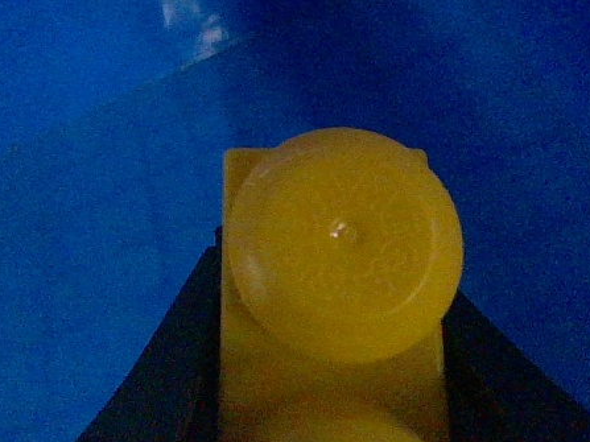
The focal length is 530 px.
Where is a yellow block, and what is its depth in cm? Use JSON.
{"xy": [345, 248], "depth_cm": 6.6}
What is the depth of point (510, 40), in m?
0.244
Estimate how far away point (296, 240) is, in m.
0.067
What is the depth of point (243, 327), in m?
0.072
